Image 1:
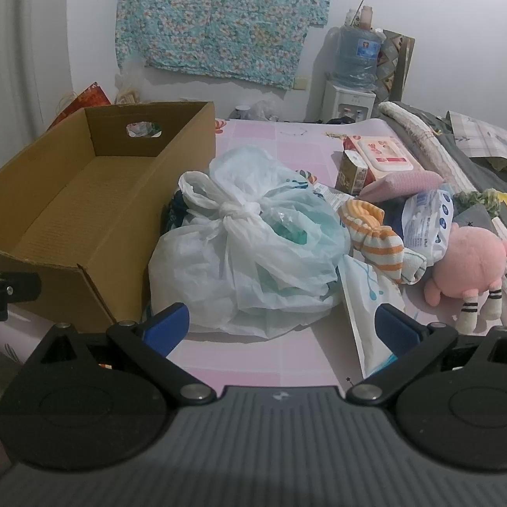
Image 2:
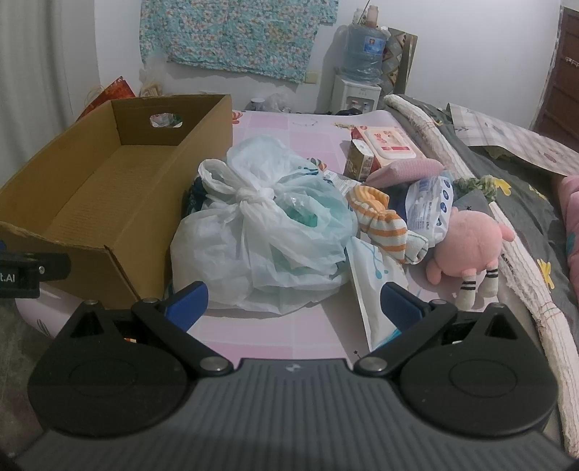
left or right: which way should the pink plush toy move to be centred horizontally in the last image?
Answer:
Left.
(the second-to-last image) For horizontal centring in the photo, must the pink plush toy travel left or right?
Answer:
Left.
